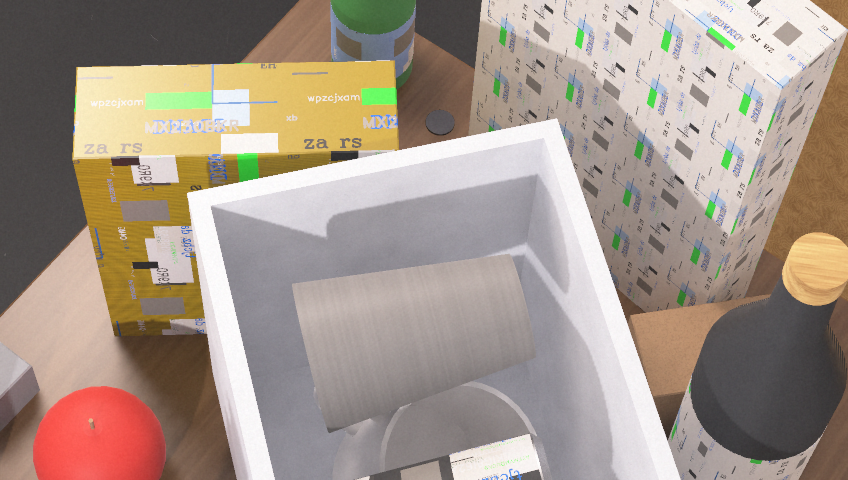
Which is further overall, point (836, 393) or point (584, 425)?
point (584, 425)

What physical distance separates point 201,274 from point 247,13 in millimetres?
1455

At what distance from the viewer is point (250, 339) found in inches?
45.14

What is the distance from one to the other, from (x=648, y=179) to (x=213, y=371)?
28.8 cm

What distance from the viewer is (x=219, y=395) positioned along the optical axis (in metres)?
1.160

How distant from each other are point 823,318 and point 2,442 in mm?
513

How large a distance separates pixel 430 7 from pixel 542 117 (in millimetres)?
1331

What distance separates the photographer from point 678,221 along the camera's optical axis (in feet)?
3.672

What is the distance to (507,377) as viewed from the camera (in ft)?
3.935

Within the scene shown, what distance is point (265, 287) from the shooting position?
1095 millimetres

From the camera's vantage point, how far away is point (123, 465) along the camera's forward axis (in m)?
1.099

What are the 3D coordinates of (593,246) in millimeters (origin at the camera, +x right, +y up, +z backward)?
(87, -3, -998)

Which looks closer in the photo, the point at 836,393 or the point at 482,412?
the point at 836,393

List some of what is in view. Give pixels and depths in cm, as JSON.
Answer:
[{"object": "coin", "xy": [439, 122], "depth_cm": 128.9}, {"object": "cup", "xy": [410, 333], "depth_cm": 96.5}]

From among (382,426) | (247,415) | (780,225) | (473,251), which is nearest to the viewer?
(247,415)

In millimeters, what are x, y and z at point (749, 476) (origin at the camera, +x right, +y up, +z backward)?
(174, -127, -1039)

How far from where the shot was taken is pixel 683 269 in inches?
45.35

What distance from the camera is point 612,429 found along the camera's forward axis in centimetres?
101.2
